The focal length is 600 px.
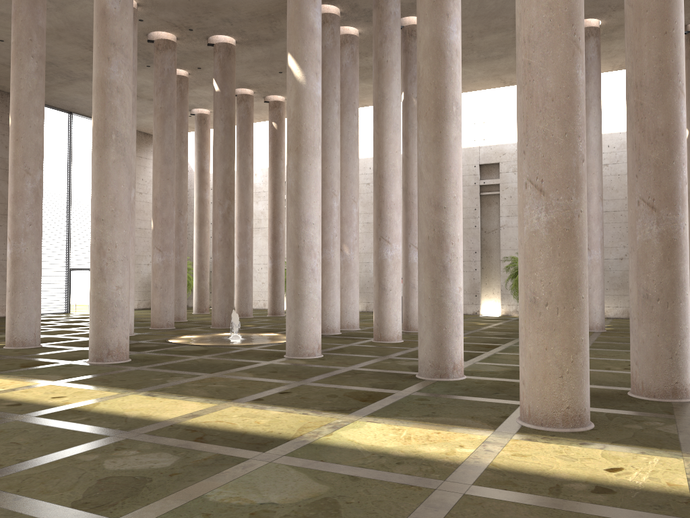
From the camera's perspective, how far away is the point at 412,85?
65.6 feet

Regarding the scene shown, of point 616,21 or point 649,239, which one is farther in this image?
point 616,21

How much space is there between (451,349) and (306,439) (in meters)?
4.46

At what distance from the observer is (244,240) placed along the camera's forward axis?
1076 inches

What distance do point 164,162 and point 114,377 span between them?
1212 cm

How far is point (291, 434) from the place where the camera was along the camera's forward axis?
6658mm

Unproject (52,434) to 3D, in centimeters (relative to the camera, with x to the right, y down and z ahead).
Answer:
(-327, 196, 669)

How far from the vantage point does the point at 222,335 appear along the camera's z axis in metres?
18.5

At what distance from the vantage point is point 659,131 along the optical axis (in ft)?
28.3

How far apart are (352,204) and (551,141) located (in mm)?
13895

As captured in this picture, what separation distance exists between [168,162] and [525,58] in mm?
16379

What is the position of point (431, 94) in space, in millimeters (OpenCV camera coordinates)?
(1517, -2874, 10468)

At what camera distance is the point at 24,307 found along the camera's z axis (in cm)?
1511

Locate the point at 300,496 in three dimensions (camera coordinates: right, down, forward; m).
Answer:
(-0.35, 1.89, 4.77)

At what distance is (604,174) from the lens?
2667 centimetres

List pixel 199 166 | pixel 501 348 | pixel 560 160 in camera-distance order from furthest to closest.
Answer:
pixel 199 166, pixel 501 348, pixel 560 160

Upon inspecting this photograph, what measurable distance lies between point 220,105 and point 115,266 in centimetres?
1071

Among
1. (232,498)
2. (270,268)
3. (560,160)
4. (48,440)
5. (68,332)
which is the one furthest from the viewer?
(270,268)

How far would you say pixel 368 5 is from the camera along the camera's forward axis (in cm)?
1912

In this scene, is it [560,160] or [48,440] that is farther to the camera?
[560,160]

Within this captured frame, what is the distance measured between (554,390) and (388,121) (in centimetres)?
1119

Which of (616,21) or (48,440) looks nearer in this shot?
(48,440)

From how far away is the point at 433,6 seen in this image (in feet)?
34.4
